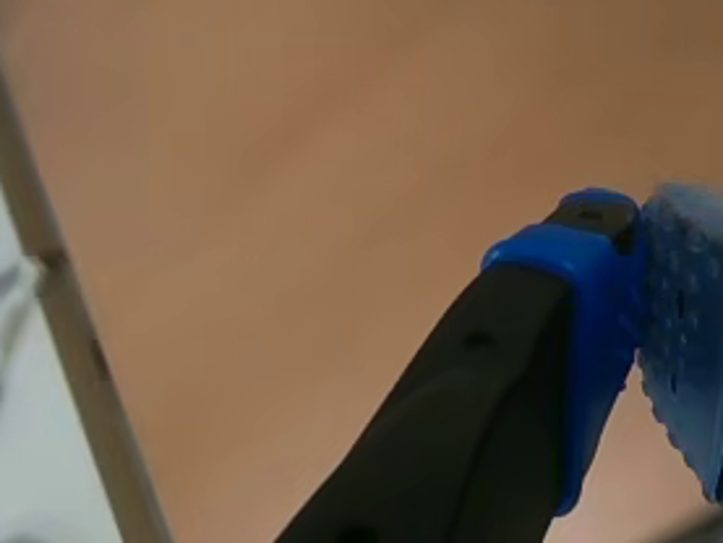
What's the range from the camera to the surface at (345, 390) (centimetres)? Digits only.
51.5
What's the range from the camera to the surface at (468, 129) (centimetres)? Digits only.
47.6
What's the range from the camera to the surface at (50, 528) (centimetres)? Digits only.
64.3
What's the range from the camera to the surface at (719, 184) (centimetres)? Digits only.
40.0
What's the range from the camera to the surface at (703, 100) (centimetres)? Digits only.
40.4
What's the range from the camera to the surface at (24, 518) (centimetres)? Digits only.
66.0
